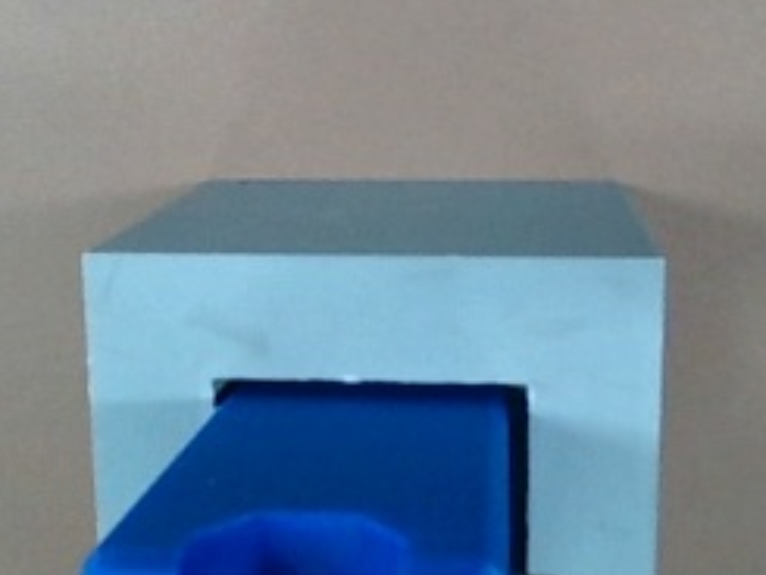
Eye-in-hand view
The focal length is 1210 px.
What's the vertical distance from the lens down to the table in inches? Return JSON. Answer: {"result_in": 10.1}
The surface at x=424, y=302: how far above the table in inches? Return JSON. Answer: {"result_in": 3.2}
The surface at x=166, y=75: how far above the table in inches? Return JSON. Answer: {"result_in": 0.0}
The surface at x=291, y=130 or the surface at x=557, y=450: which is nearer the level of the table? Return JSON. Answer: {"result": "surface at x=291, y=130"}
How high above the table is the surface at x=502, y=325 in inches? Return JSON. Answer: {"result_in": 3.2}
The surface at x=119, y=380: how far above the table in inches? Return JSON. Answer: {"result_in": 3.2}
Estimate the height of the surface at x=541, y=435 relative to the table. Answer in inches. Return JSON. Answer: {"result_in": 3.2}
